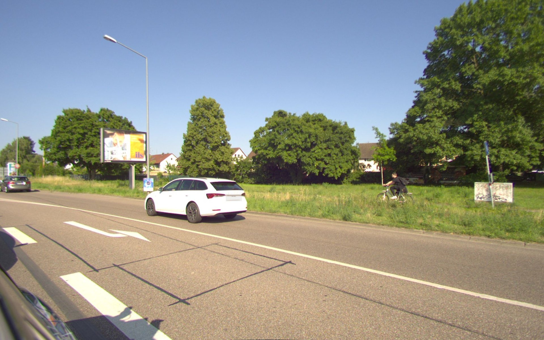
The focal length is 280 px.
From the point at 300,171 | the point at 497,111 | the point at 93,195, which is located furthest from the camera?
the point at 300,171

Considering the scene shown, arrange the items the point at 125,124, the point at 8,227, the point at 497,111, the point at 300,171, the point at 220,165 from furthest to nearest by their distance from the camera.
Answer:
the point at 125,124 > the point at 220,165 > the point at 300,171 > the point at 497,111 > the point at 8,227

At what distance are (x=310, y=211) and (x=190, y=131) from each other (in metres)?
40.5

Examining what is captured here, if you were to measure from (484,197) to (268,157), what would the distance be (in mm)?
26582

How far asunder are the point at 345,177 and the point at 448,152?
17.7 m

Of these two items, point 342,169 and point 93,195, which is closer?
point 93,195

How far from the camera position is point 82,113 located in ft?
175

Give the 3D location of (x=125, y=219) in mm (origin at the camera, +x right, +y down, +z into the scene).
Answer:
(-4923, 1711, 9793)

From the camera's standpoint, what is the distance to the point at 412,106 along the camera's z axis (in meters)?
35.2

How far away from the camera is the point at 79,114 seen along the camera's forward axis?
53807 mm

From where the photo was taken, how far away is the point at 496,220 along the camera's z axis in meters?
7.85

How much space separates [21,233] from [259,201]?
20.7ft

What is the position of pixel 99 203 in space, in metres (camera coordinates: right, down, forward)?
(-9.91, 1.95, 16.68)

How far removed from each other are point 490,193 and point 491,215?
686cm

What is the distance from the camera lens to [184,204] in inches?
366

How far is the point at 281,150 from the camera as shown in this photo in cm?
3578

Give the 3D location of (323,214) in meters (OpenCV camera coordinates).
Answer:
(2.00, 1.59, 10.11)

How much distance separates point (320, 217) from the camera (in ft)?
31.5

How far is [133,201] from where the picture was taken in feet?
57.8

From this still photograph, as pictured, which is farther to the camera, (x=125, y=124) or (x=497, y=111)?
(x=125, y=124)

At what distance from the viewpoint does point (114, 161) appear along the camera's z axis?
2422cm

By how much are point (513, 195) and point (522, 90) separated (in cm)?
1981
